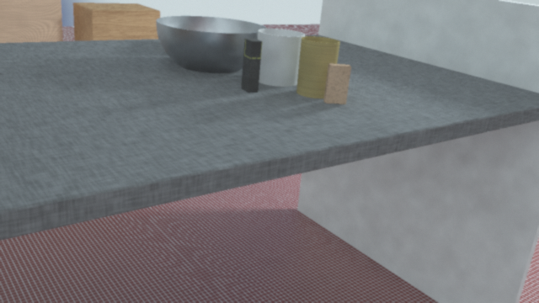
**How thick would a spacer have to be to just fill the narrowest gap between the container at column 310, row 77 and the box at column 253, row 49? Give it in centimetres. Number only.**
7.0

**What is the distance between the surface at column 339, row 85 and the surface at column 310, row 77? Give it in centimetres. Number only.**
5.5

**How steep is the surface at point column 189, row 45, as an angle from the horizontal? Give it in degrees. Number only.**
76

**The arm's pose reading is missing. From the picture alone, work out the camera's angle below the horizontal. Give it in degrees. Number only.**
21

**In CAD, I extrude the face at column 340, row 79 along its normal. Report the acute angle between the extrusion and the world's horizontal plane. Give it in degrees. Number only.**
0

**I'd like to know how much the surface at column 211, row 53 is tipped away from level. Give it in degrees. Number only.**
68

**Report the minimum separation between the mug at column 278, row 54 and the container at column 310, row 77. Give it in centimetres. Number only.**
2.2

